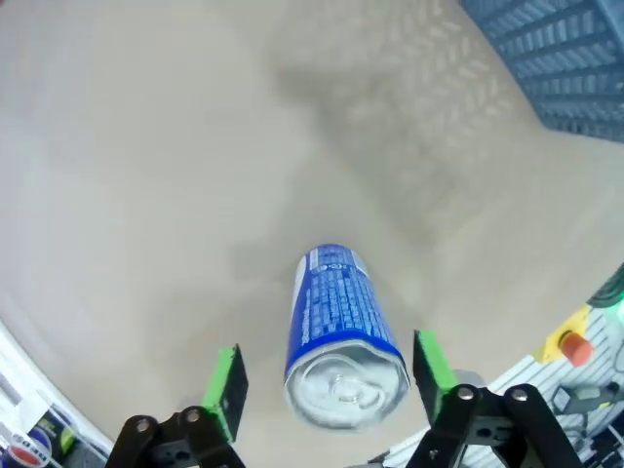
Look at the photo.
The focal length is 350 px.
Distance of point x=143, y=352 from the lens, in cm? 27.7
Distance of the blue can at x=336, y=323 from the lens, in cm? 13.5
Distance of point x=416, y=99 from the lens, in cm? 22.4
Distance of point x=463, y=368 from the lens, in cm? 29.2
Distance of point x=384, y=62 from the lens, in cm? 21.6
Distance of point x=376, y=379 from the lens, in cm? 12.6
